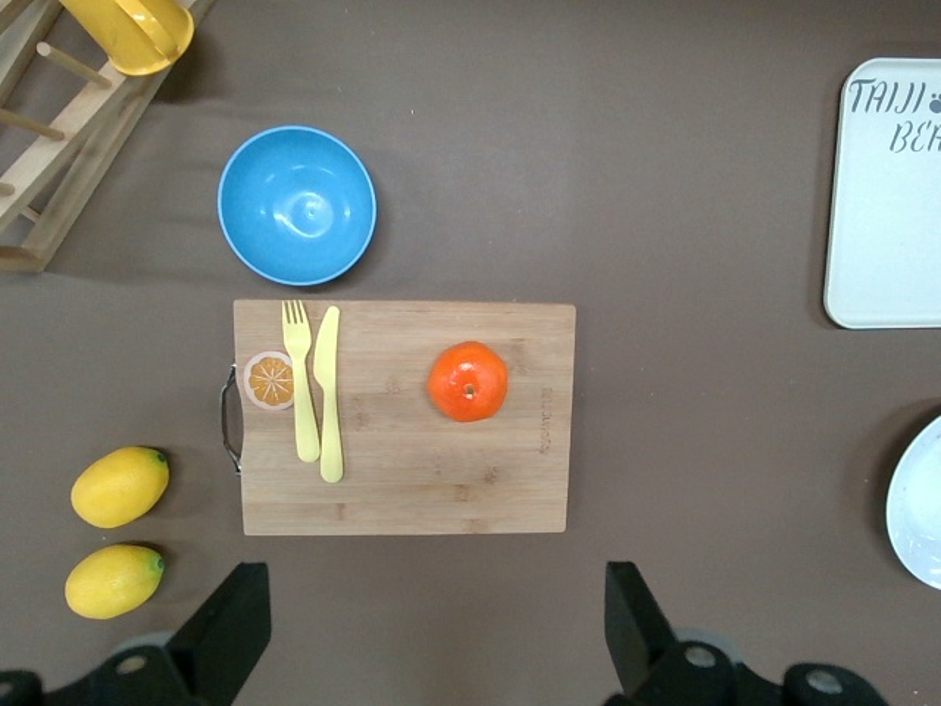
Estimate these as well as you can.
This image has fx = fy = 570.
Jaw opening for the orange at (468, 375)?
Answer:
7.1 cm
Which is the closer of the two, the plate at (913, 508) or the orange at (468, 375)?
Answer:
The orange
